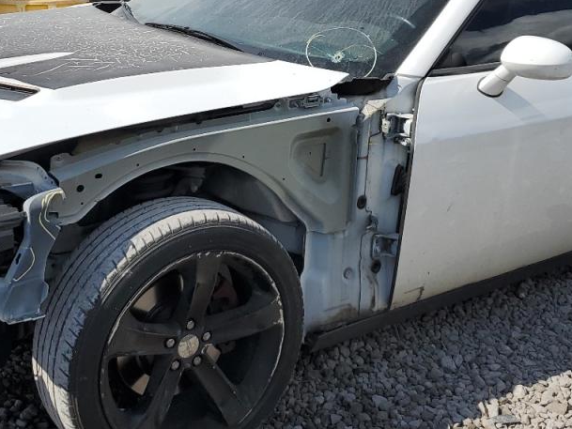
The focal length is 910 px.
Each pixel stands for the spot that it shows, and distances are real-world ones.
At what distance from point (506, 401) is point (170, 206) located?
1.44m

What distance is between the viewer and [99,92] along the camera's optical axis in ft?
8.32

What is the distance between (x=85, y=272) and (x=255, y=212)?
0.72 meters

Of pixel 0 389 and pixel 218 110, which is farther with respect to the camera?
pixel 0 389

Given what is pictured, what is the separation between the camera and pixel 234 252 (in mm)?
2572

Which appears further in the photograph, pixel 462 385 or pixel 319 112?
pixel 462 385

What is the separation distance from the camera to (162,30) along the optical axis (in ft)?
11.3

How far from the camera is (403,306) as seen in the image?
125 inches

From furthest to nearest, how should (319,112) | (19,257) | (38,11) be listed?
(38,11), (319,112), (19,257)

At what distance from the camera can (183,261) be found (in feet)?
8.16

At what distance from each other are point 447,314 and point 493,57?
3.75ft

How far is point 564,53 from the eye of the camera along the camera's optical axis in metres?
2.84

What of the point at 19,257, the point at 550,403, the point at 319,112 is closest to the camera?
the point at 19,257

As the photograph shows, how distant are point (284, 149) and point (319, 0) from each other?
2.78ft

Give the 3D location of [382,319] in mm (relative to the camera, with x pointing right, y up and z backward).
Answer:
(327, -353, -3138)

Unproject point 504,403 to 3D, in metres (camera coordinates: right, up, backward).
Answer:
(0.75, -0.65, -3.23)

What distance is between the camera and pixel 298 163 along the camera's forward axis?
9.07ft

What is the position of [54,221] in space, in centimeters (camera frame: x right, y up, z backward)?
(-59, -2, -232)

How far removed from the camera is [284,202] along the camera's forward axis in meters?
2.82

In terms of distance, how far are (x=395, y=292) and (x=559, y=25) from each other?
1228 millimetres

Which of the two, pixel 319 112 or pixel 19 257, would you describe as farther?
pixel 319 112

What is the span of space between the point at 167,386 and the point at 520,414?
1.28 m

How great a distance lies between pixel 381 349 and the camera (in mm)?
3493
